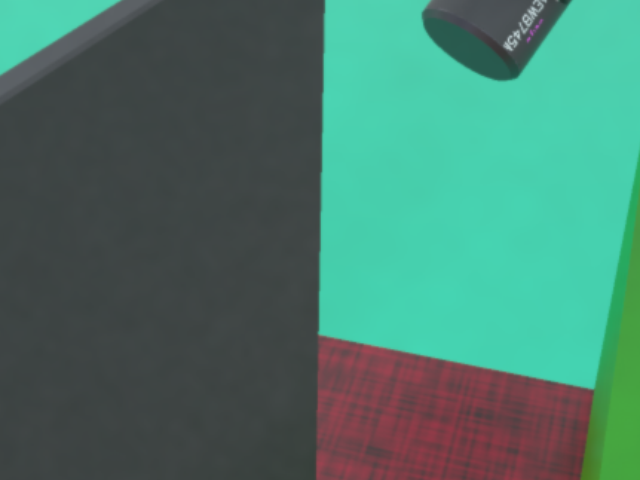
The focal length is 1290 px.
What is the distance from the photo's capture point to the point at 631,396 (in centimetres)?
49.7

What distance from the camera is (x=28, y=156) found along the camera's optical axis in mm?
273

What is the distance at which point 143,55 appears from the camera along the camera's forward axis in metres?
0.297

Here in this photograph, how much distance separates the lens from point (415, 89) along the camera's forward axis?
2665mm

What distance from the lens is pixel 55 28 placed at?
2865mm

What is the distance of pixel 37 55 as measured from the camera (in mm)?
273

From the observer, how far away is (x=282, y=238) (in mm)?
393

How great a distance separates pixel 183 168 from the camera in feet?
1.081

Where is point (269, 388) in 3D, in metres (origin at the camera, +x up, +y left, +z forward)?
(-0.048, 0.016, 0.421)

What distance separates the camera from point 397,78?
2.703 m
